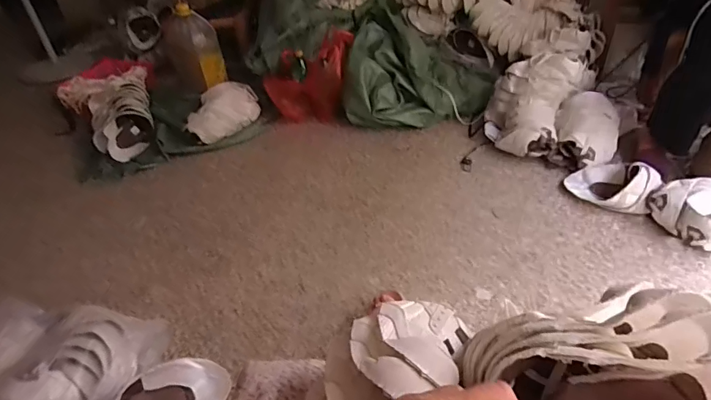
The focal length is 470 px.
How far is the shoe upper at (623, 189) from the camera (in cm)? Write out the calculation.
Opposite edges: (562, 180), (659, 186)
True span ≈ 26.4 cm
Apparent span = √((659 - 562)² + (186 - 180)²) = 97 px
Depth = focal length · true span / apparent span = 470 · 26.4 / 97 = 127.9 cm
